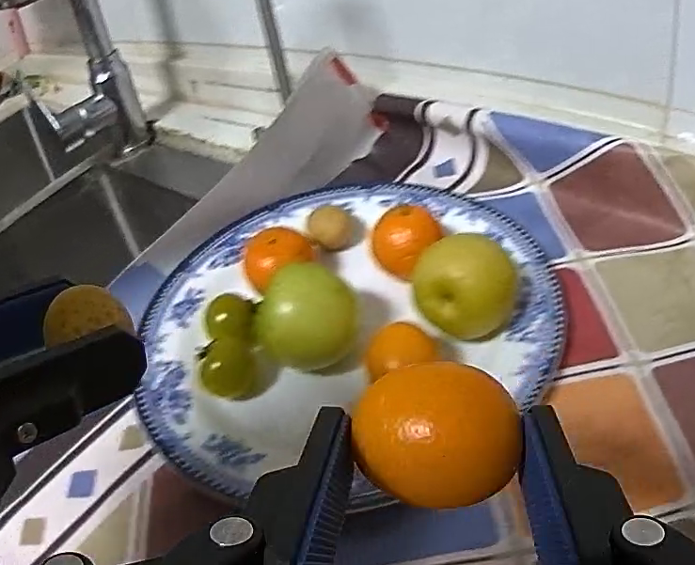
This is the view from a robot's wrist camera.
Depth to pixel column 529, row 161, please.
About 0.344 m
Find the depth of pixel column 275, row 523.
About 0.087 m
Estimate the camera's range to pixel column 292, row 125.
About 0.363 m
Give the range difference of pixel column 448, row 74 relative to pixel column 557, row 434.
About 0.281 m
depth of pixel column 564, row 198
About 0.336 m
